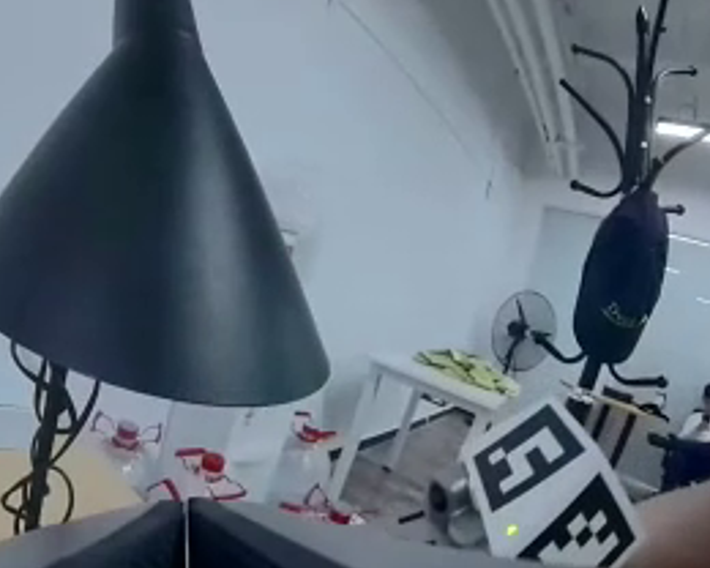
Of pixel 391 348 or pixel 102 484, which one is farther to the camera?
pixel 391 348

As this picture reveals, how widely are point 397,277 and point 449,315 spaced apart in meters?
1.145

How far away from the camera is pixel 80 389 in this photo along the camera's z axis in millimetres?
915

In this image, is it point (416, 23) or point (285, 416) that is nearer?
point (285, 416)

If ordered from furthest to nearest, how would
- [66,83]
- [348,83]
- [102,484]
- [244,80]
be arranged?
[348,83]
[244,80]
[66,83]
[102,484]

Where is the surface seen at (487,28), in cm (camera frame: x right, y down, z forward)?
(113.2, -189.9, 308.4)

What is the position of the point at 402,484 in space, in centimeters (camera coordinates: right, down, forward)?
(34.0, 117.8, 245.2)

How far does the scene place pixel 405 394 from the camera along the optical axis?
3.143 metres

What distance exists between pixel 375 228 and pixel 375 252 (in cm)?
13.0

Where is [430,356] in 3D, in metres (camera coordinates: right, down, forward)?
(0.376, 0.352, 2.147)

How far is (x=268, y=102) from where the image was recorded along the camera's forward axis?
4.377 feet

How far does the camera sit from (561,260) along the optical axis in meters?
4.552

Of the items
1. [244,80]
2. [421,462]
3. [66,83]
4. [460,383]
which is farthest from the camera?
[421,462]

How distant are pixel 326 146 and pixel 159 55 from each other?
159.0cm

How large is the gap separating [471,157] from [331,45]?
1.814 meters

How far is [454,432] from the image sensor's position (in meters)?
3.823

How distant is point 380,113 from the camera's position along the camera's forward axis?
6.448ft

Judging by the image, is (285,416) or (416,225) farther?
(416,225)

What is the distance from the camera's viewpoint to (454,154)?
2.840 m

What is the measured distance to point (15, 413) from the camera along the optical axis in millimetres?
350

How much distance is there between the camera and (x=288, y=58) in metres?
1.372

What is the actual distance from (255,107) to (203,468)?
3.682ft

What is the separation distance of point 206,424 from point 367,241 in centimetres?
122.4
